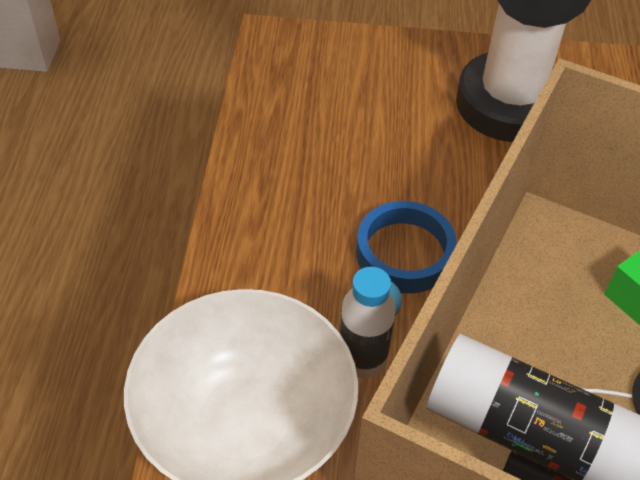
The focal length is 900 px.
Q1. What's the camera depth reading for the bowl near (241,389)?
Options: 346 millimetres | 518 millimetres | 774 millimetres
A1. 774 millimetres

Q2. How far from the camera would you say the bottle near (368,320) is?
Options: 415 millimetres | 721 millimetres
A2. 721 millimetres

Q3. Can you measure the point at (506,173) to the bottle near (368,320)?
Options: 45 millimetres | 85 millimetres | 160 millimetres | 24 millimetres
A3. 160 millimetres

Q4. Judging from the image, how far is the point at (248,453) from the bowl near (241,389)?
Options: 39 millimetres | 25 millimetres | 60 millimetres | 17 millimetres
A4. 60 millimetres

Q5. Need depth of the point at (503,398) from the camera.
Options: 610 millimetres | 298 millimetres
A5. 610 millimetres

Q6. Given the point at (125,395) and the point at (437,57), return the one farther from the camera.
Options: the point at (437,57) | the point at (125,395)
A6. the point at (437,57)

